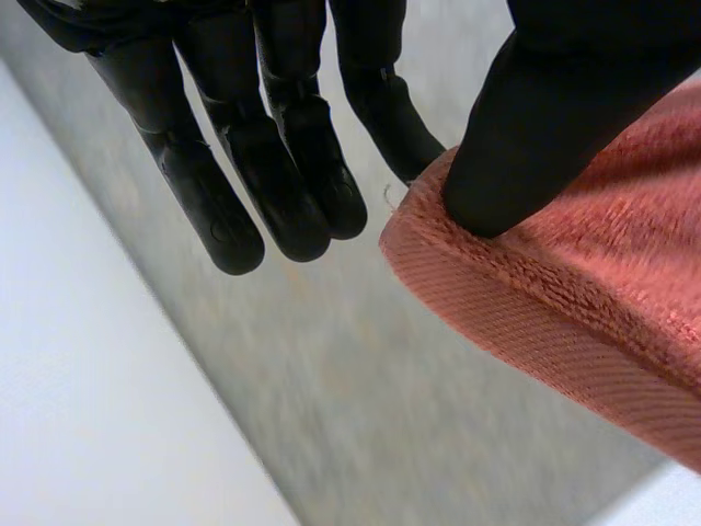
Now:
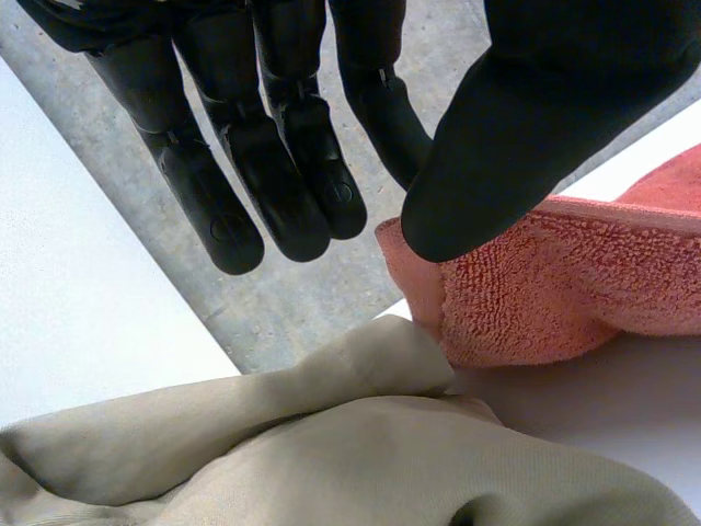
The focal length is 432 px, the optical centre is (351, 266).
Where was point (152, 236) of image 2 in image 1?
[305, 509]
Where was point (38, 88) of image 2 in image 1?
[224, 389]
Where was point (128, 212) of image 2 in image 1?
[286, 488]
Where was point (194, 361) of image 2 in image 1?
out of view
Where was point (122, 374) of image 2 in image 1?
out of view
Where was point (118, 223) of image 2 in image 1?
[279, 501]
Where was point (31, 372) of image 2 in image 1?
out of view
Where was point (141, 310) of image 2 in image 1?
out of view
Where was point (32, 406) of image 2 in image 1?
out of view
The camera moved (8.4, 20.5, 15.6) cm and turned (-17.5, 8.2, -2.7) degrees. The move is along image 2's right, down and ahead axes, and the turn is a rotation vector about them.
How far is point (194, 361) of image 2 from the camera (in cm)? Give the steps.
Match in image 1: out of view, so can't triangulate
Depth by eye: about 54.9 cm
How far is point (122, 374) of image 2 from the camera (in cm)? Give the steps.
Match in image 1: out of view, so can't triangulate
Depth by eye: about 44.4 cm
